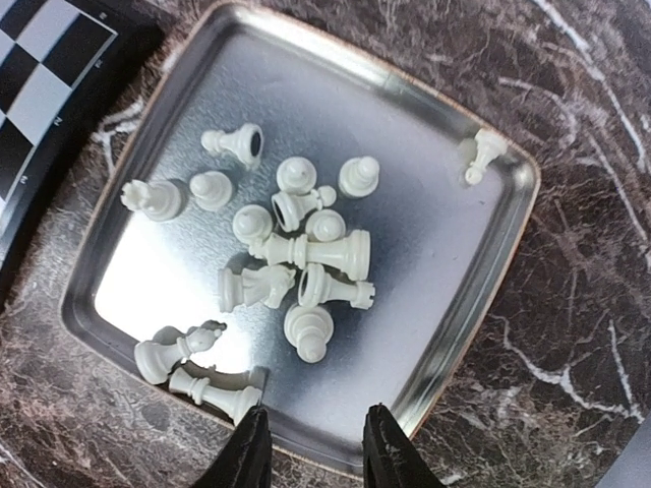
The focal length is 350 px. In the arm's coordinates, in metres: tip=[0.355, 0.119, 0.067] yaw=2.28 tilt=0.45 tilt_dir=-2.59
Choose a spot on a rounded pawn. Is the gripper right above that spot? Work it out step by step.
Rounded pawn: pixel (360, 172)
Going straight down, the gripper lands at: (309, 364)
Error right in the image ≈ 0.020 m
Error up in the image ≈ 0.080 m
Image right, in the arm's axes = (cos(yaw), sin(yaw)) = (cos(2.28), sin(2.28)) = (-0.651, 0.759)
Image up, in the arm's axes = (-sin(yaw), cos(yaw)) = (-0.759, -0.651)
Move = error right · image right + error up · image up = 0.020 · (-0.651, 0.759) + 0.080 · (-0.759, -0.651) = (-0.074, -0.037) m
Target = tip + move = (0.355, 0.119) + (-0.074, -0.037) = (0.281, 0.082) m
Length of the move = √((-0.074)² + (-0.037)²) = 0.083 m
Lined up (within 0.02 m)? 0.083 ≥ 0.02, so no
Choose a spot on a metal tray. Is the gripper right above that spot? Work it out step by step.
Metal tray: pixel (329, 104)
Going straight down, the gripper lands at: (309, 364)
Error right in the image ≈ 0.008 m
Error up in the image ≈ 0.113 m
Image right, in the arm's axes = (cos(yaw), sin(yaw)) = (cos(2.28), sin(2.28)) = (-0.651, 0.759)
Image up, in the arm's axes = (-sin(yaw), cos(yaw)) = (-0.759, -0.651)
Move = error right · image right + error up · image up = 0.008 · (-0.651, 0.759) + 0.113 · (-0.759, -0.651) = (-0.091, -0.067) m
Target = tip + move = (0.355, 0.119) + (-0.091, -0.067) = (0.264, 0.052) m
Length of the move = √((-0.091)² + (-0.067)²) = 0.113 m
Lined up (within 0.02 m)? 0.113 ≥ 0.02, so no
